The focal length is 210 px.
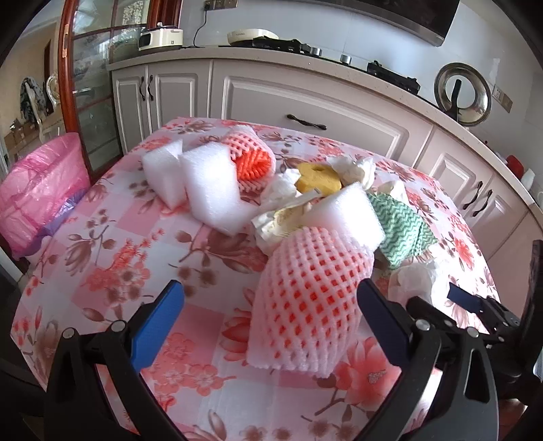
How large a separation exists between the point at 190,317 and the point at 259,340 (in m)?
0.080

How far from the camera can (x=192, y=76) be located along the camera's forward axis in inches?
23.90

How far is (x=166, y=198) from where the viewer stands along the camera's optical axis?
0.782 ft

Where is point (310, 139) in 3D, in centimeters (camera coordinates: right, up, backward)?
(9.3, 19.9, -46.6)

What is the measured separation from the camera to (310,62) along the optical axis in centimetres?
44.0

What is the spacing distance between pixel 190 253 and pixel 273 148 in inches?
10.97

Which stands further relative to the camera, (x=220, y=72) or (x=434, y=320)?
(x=220, y=72)

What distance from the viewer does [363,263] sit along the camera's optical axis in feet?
0.496

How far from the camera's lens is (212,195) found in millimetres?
209

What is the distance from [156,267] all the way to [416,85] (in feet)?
2.904

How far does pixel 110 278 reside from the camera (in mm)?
166

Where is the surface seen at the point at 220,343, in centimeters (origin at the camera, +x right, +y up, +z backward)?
(-4.3, -10.1, -15.2)

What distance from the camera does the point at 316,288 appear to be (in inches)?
4.96

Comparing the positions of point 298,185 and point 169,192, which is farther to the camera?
point 298,185

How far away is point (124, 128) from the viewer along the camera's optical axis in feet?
3.048

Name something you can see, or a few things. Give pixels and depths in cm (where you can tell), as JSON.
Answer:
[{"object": "pink-lined bin", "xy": [41, 190]}, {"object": "yellow sponge", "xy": [317, 178], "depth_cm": 28.8}, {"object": "pink foam net", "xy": [305, 299]}, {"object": "floral tablecloth", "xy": [102, 271], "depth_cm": 16.8}]

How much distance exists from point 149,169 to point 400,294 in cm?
32.7

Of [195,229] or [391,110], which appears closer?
[195,229]
